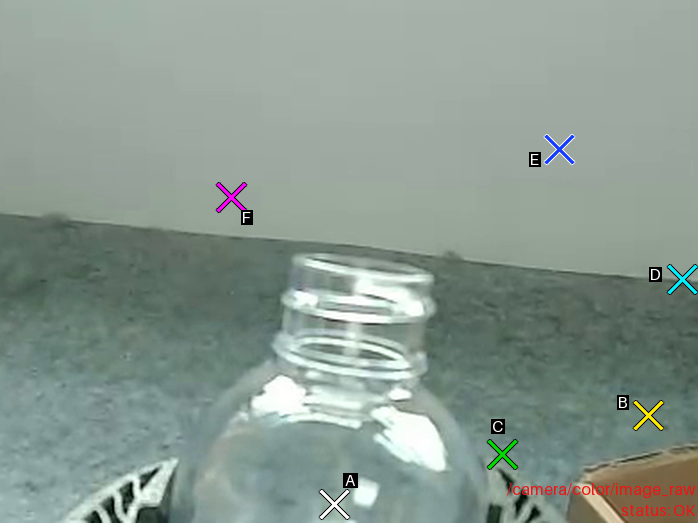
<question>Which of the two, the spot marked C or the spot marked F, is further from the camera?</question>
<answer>The spot marked F.</answer>
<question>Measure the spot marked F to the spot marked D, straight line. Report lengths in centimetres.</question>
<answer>Around 26.1 centimeters.</answer>
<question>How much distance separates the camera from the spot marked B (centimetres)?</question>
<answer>Around 35.6 centimeters.</answer>
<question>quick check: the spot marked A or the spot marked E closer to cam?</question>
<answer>The spot marked A.</answer>
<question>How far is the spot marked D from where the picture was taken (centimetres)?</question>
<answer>Around 46.5 centimeters.</answer>
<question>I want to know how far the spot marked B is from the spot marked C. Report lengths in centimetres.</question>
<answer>Around 7.4 centimeters.</answer>
